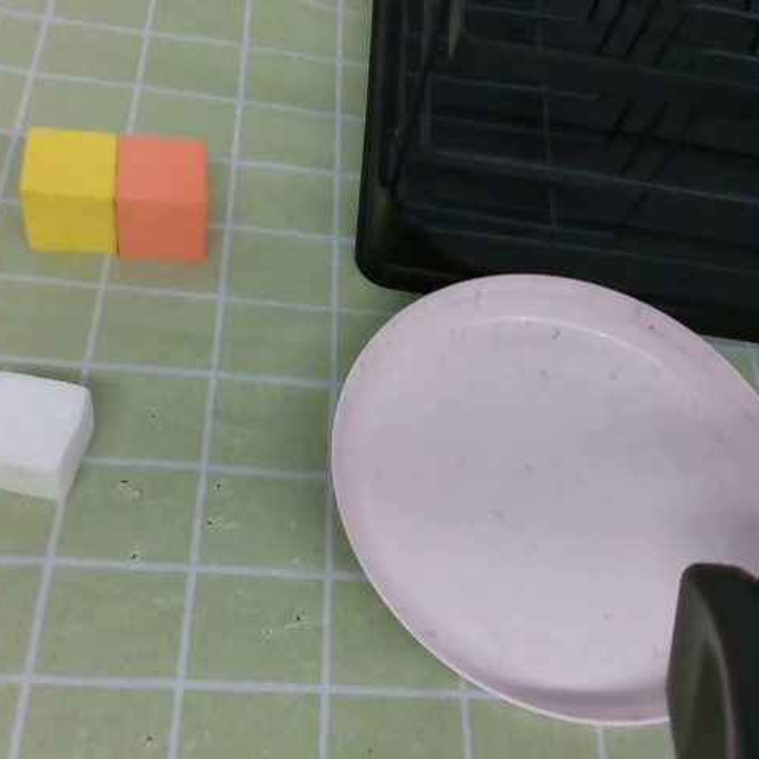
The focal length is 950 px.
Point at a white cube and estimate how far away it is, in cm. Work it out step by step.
Pixel: (27, 435)
Edge pixels: (13, 492), (42, 377)
Apparent size = sqrt((42 - 13)**2 + (492 - 377)**2) = 119 px
Physical size ~ 4.3 cm
Depth = focal length * physical size / apparent size = 950 * 4.3 / 119 = 34.3 cm
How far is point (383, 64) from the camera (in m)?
0.48
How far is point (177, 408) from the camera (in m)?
0.38
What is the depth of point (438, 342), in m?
0.41
